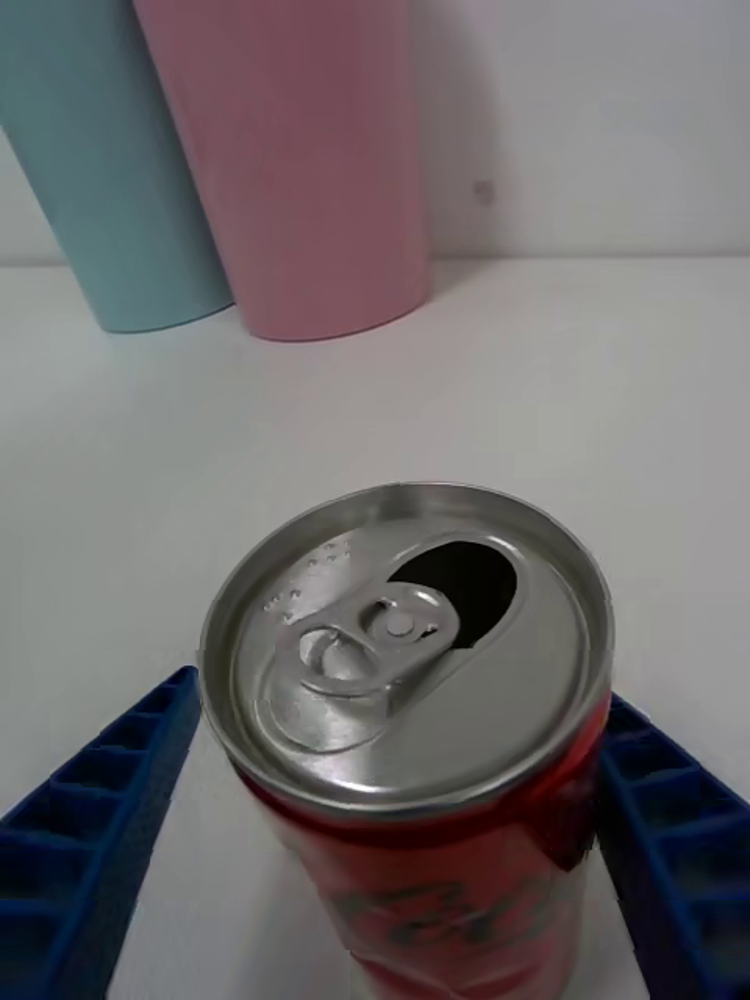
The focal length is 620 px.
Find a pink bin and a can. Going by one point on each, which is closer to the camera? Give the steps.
Pink bin: at (303, 150), depth ≈ 34.8 cm
Can: at (433, 713), depth ≈ 7.0 cm
Comparison: 7.0 < 34.8
Answer: can
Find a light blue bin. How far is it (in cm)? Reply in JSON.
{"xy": [86, 113], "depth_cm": 40.0}
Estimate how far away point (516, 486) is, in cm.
25.8
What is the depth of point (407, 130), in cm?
37.7
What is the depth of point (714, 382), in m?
0.29
